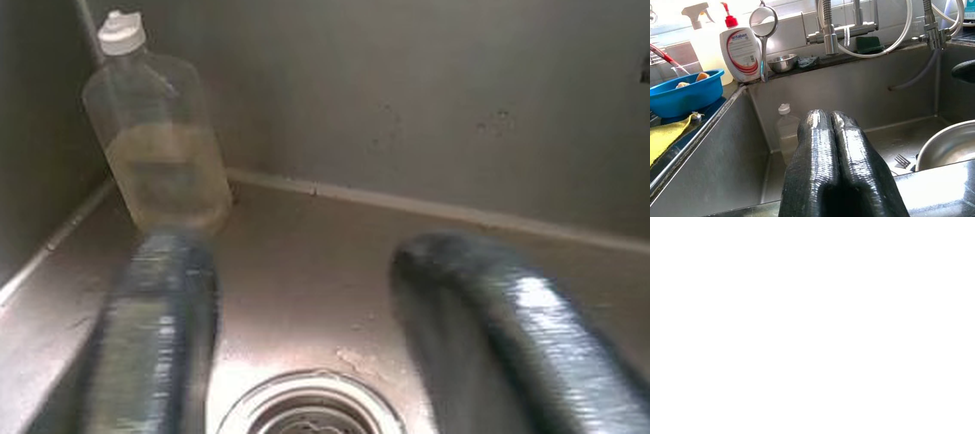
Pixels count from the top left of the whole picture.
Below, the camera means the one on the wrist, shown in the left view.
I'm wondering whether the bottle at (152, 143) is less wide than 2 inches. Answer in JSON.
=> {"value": false}
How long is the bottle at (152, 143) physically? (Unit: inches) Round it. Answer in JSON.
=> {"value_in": 6}
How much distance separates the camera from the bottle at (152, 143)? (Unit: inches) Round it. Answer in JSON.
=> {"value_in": 19}
